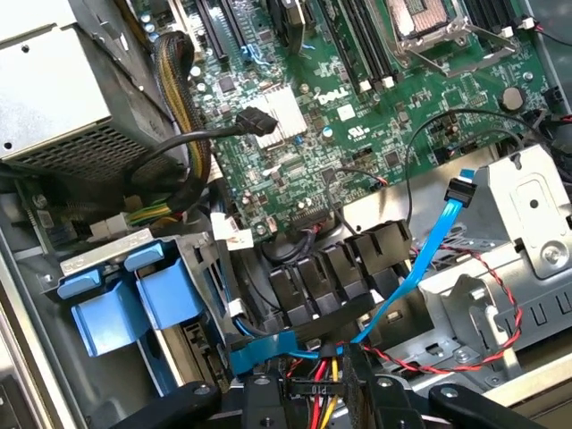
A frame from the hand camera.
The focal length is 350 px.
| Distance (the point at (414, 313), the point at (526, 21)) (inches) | 11.0 |
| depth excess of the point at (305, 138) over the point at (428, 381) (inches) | 4.2 |
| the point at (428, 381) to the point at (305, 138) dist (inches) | 8.2 |
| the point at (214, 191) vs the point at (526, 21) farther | point at (526, 21) |
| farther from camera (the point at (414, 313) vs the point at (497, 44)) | point at (497, 44) |
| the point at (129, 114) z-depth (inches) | 7.4 |
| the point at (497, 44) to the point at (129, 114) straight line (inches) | 11.3 |
